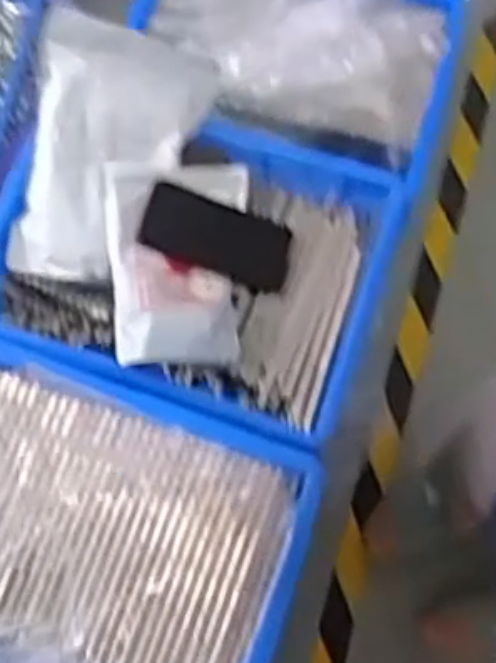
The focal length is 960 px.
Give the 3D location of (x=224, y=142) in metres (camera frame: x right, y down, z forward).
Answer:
(-0.026, -0.208, 1.041)

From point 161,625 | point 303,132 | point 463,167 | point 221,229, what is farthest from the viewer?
point 463,167

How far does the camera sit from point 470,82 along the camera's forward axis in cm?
148.2

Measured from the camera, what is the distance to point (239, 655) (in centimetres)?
82.0

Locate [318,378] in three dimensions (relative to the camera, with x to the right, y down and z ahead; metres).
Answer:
(0.073, 0.047, 1.021)

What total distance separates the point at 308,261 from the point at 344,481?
0.41 metres

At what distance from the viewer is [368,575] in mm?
1327

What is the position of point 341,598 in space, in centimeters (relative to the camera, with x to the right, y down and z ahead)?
(12.4, 35.6, 134.0)

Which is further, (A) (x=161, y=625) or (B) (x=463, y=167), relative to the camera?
(B) (x=463, y=167)

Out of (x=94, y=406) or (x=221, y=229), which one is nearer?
(x=94, y=406)

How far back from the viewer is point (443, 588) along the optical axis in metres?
1.29

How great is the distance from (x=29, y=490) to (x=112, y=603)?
119 millimetres

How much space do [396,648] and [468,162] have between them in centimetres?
71.4

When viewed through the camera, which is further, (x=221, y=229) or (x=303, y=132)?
(x=303, y=132)

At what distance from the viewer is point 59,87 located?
101.7 cm

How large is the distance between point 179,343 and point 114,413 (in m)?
0.13

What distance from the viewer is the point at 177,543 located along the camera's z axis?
0.84 metres

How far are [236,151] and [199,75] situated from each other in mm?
117

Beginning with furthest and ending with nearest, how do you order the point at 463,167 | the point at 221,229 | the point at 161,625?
1. the point at 463,167
2. the point at 221,229
3. the point at 161,625

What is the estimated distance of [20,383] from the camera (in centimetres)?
87.9

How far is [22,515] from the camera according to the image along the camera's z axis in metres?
0.83

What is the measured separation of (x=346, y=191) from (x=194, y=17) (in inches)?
13.31

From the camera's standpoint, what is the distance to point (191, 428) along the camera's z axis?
856 mm
